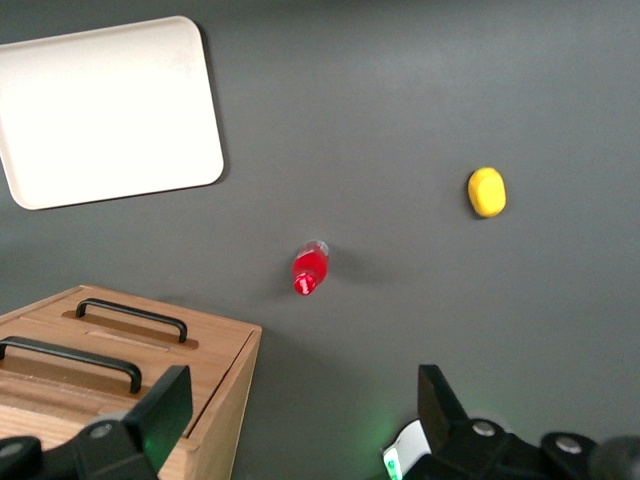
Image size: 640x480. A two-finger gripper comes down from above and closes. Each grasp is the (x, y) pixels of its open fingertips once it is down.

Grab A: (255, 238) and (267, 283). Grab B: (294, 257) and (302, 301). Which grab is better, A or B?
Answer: B

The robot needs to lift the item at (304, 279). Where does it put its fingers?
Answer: [[283, 280], [328, 272]]

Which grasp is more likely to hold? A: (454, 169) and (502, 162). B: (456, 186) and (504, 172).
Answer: B

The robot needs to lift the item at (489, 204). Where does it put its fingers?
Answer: [[458, 200], [507, 184]]

